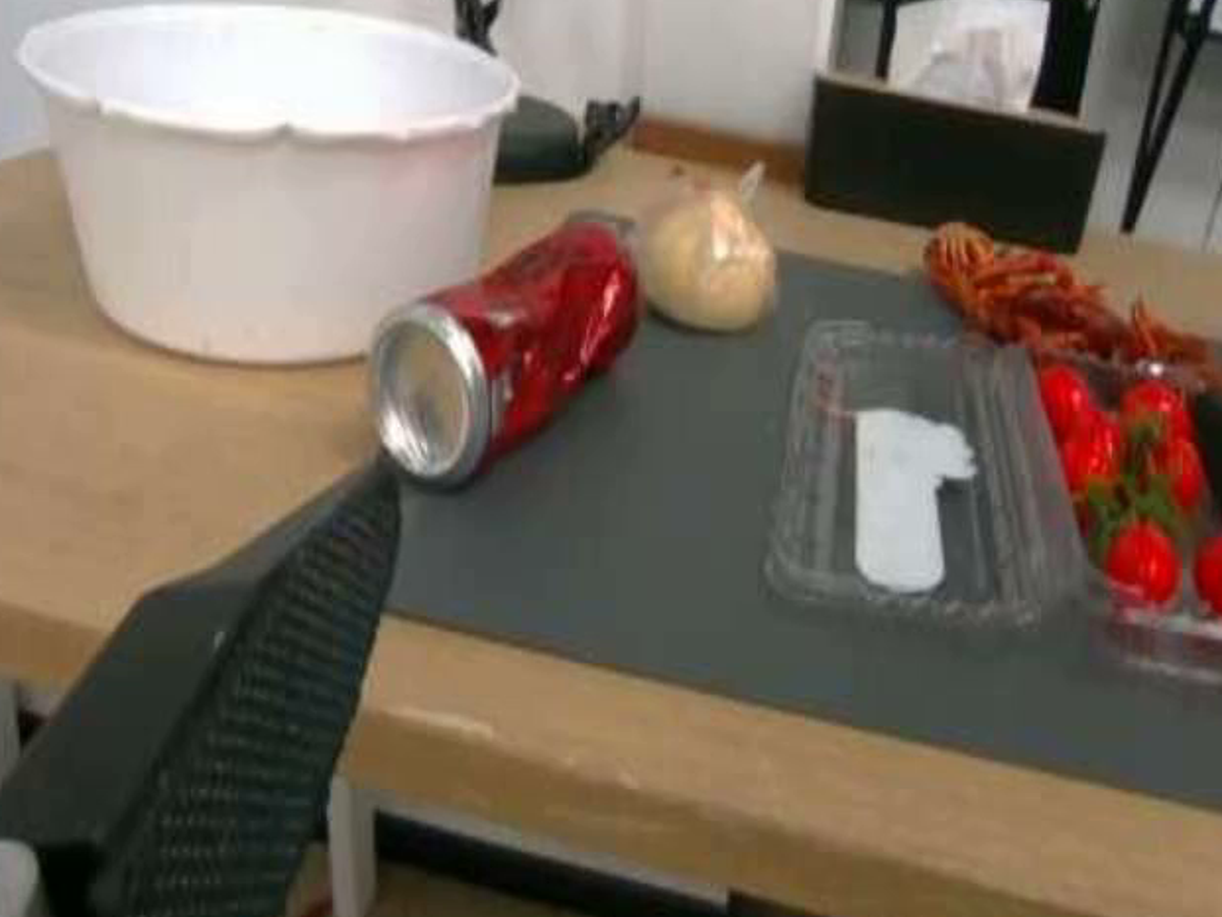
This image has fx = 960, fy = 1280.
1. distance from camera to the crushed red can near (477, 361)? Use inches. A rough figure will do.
14 inches, roughly.
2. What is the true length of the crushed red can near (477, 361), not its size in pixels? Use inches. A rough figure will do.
It's 5 inches long.
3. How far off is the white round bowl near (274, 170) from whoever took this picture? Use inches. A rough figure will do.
16 inches, roughly.
